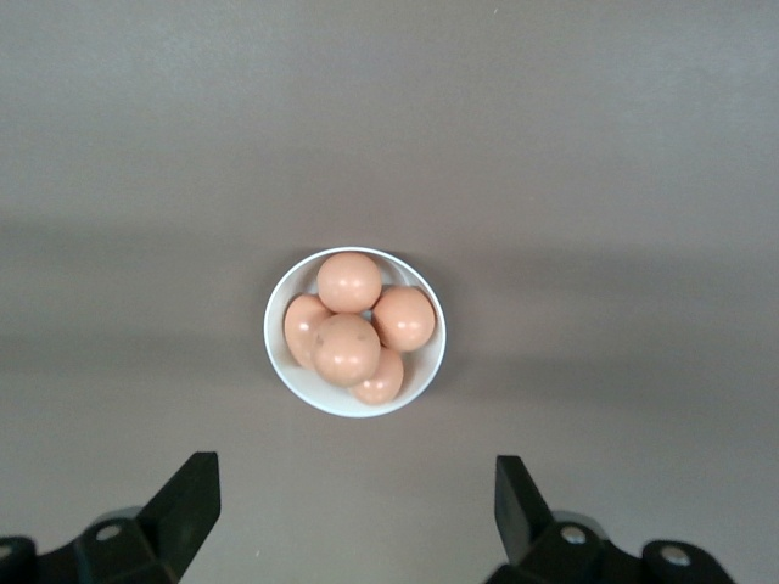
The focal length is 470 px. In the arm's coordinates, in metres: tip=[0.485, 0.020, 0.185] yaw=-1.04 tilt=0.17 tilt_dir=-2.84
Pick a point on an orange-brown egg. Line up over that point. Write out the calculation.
Orange-brown egg: at (347, 347)
Spot straight below the gripper: (381, 324)
Offset right in the picture ~ -0.019 m
Offset up in the picture ~ -0.003 m
Picture right, in the arm's axes = (cos(yaw), sin(yaw)) = (cos(-1.04), sin(-1.04)) = (0.506, -0.862)
Picture up, in the arm's axes = (-sin(yaw), cos(yaw)) = (0.862, 0.506)
Move = offset right * picture right + offset up * picture up = -0.019 * (0.506, -0.862) + (-0.003) * (0.862, 0.506) = (-0.012, 0.015) m
Goal = tip + move = (0.485, 0.020) + (-0.012, 0.015) = (0.473, 0.035) m
Distance to move = sqrt((-0.012)**2 + 0.015**2) = 0.019 m
Lined up to begin with (within 0.02 m)? 0.019 < 0.02, so yes
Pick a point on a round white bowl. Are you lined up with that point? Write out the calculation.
Round white bowl: at (329, 398)
Spot straight below the gripper: (381, 324)
Offset right in the picture ~ -0.039 m
Offset up in the picture ~ -0.060 m
Picture right, in the arm's axes = (cos(yaw), sin(yaw)) = (cos(-1.04), sin(-1.04)) = (0.506, -0.862)
Picture up, in the arm's axes = (-sin(yaw), cos(yaw)) = (0.862, 0.506)
Move = offset right * picture right + offset up * picture up = -0.039 * (0.506, -0.862) + (-0.060) * (0.862, 0.506) = (-0.071, 0.003) m
Goal = tip + move = (0.485, 0.020) + (-0.071, 0.003) = (0.414, 0.023) m
Distance to move = sqrt((-0.071)**2 + 0.003**2) = 0.071 m
Lined up (within 0.02 m)? 0.071 >= 0.02, so no
